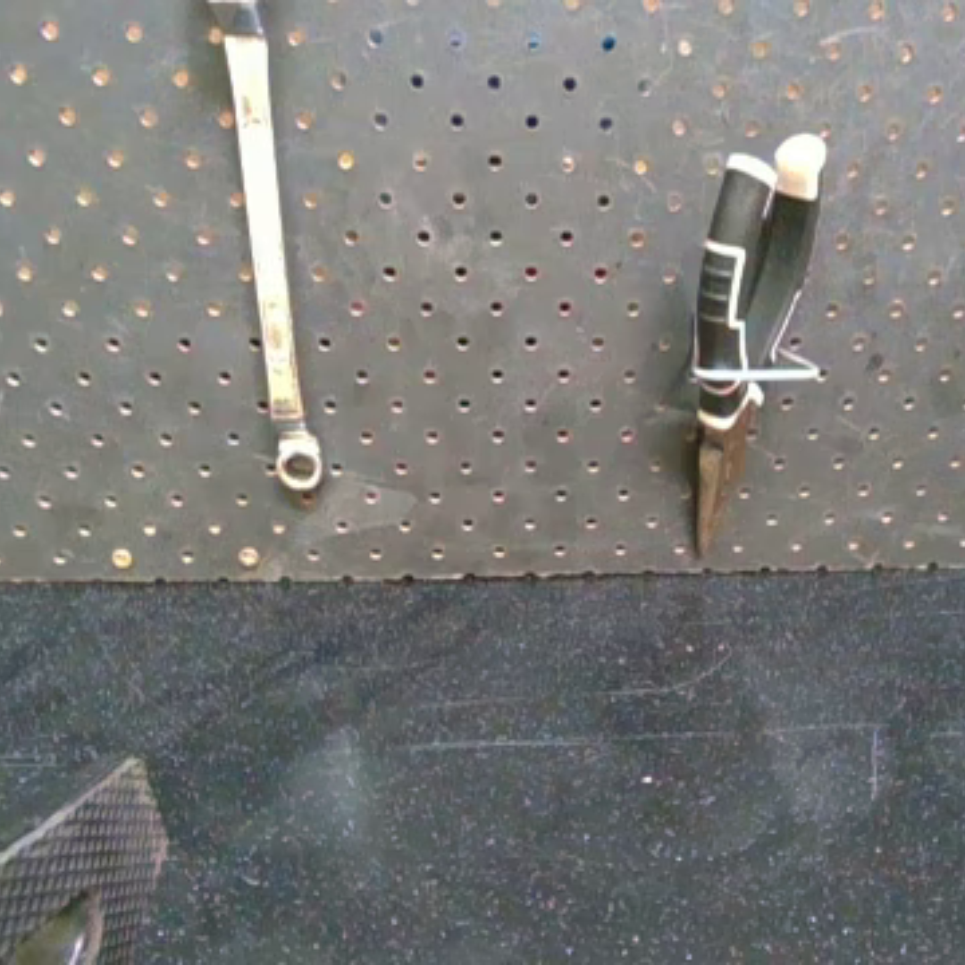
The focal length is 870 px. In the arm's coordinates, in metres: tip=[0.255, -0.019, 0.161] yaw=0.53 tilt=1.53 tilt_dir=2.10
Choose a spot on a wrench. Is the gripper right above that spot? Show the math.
Wrench: pixel (266, 245)
Spot straight below the gripper: below the image
Error right in the image ≈ -0.119 m
Error up in the image ≈ 0.238 m
Image right, in the arm's axes = (cos(yaw), sin(yaw)) = (cos(0.53), sin(0.53)) = (0.863, 0.506)
Image up, in the arm's axes = (-sin(yaw), cos(yaw)) = (-0.506, 0.863)
Move = error right · image right + error up · image up = -0.119 · (0.863, 0.506) + 0.238 · (-0.506, 0.863) = (-0.223, 0.145) m
New position = tip + move = (0.255, -0.019) + (-0.223, 0.145) = (0.032, 0.126) m
Length of the move = √((-0.223)² + 0.145²) = 0.266 m
Lined up (within 0.02 m)? 0.266 ≥ 0.02, so no
